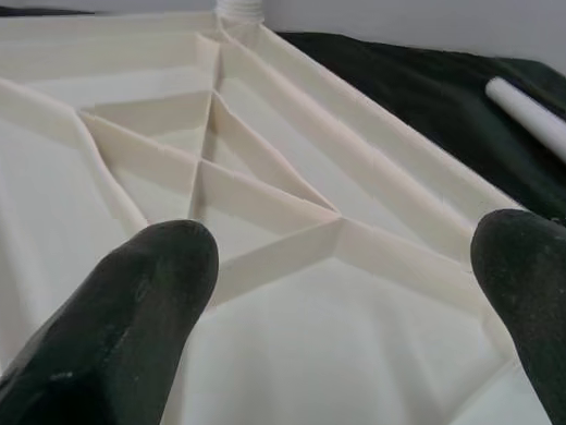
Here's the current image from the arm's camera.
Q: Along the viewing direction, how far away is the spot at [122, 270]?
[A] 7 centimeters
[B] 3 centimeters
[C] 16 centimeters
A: A
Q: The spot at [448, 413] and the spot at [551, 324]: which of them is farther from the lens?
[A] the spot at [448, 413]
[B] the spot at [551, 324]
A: A
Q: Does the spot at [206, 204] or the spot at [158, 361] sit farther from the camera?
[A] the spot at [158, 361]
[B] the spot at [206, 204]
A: B
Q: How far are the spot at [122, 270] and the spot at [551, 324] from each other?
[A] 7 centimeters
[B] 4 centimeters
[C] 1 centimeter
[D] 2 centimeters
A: A
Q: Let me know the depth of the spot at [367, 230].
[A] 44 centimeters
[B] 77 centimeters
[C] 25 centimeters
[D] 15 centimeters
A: C
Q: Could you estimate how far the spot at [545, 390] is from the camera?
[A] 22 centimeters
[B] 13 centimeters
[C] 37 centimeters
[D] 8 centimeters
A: D
